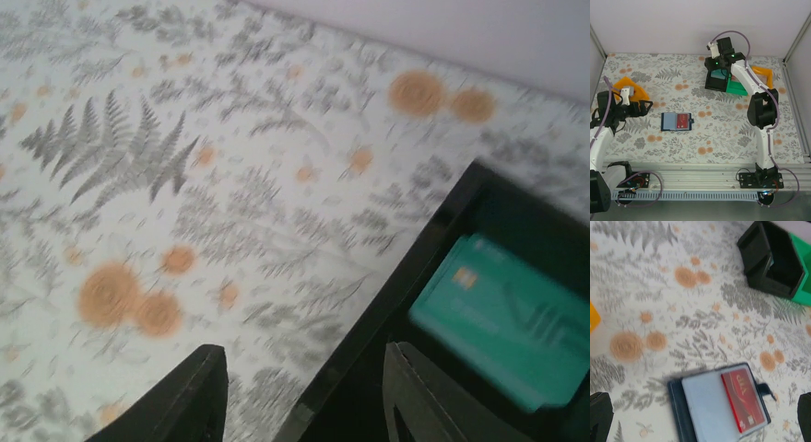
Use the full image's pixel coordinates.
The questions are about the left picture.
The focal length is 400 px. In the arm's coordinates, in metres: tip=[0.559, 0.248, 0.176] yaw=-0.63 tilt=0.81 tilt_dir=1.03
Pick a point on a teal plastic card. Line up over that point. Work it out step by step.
Teal plastic card: pixel (514, 334)
Spot straight below the gripper: (331, 368)
Gap right in the picture: about 0.096 m
Gap up in the picture: about 0.017 m
Picture right, in the arm's axes = (cos(yaw), sin(yaw)) = (cos(-0.63), sin(-0.63)) = (0.808, -0.589)
Picture up, in the arm's axes = (-sin(yaw), cos(yaw)) = (0.589, 0.808)
Move = gap right * picture right + gap up * picture up = 0.096 * (0.808, -0.589) + 0.017 * (0.589, 0.808) = (0.088, -0.043) m
Goal = tip + move = (0.559, 0.248) + (0.088, -0.043) = (0.647, 0.205) m
Distance to move = sqrt(0.088^2 + (-0.043)^2) = 0.098 m
Already lined up (within 0.02 m)? 0.098 >= 0.02, so no
